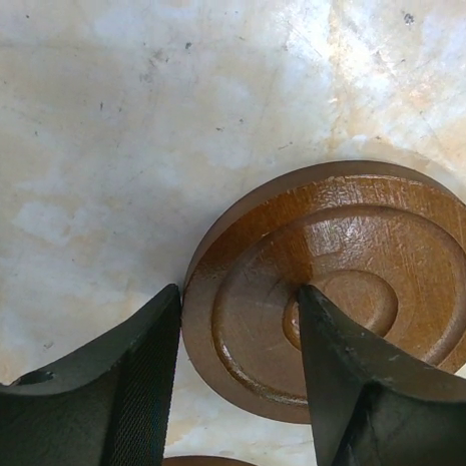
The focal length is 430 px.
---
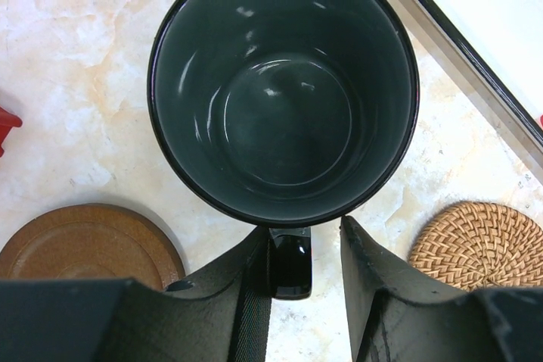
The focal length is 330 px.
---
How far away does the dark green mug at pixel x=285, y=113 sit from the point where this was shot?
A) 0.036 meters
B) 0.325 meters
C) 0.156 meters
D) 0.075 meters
C
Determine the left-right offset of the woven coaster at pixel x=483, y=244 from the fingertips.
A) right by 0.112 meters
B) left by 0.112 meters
A
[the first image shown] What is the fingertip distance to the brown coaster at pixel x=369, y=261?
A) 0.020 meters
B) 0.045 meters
B
